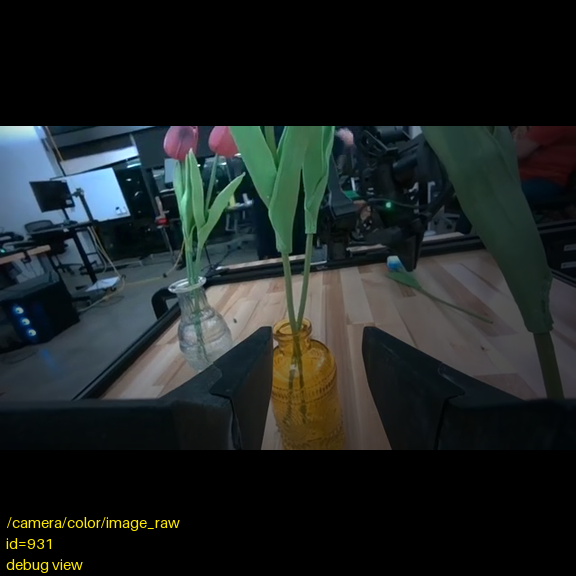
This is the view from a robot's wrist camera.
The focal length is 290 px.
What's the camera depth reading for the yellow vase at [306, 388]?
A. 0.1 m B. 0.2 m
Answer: B
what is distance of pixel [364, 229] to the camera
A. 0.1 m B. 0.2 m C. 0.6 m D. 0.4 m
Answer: C
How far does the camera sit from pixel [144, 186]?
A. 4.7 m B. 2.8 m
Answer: A
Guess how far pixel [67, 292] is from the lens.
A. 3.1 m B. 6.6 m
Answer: A
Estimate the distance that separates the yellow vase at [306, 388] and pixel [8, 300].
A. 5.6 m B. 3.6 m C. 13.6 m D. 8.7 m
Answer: B
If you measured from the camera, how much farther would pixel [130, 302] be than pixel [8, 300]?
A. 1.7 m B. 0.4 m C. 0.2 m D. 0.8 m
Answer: D
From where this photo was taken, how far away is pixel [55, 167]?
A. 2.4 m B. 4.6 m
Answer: B
